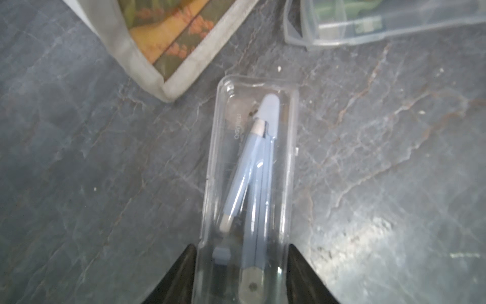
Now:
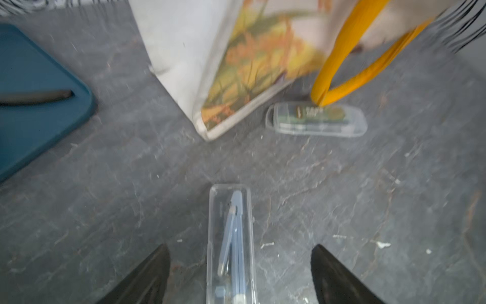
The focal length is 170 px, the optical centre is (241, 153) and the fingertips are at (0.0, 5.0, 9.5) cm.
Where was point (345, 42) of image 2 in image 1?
out of view
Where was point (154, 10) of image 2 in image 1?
out of view
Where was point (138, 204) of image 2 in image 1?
[74, 245]
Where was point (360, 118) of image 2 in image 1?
out of view
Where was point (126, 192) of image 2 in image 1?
[51, 227]
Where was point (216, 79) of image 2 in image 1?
out of view
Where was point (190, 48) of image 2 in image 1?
out of view
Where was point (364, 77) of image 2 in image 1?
out of view
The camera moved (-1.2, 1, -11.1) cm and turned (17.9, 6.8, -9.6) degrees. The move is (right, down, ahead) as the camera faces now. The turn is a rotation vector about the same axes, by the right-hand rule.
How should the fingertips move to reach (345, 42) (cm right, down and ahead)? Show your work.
In image 1: out of view, so can't triangulate
Estimated depth ≈ 13.4 cm
Right of the camera ≈ 8.2 cm
Down from the camera ≈ -8.2 cm
From the fingertips = (right, down, depth) − fingertips = (8.2, -8.2, 13.4) − (0.0, 5.0, 9.5) = (8.2, -13.2, 3.9) cm
Would closing now pinch that exact spot? no
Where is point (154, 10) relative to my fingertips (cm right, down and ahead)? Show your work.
In image 1: out of view, so can't triangulate
Estimated depth ≈ 16.2 cm
Right of the camera ≈ -8.3 cm
Down from the camera ≈ -12.9 cm
From the fingertips = (right, down, depth) − fingertips = (-8.3, -12.9, 16.2) − (0.0, 5.0, 9.5) = (-8.3, -17.9, 6.7) cm
Would closing now pinch that exact spot? no
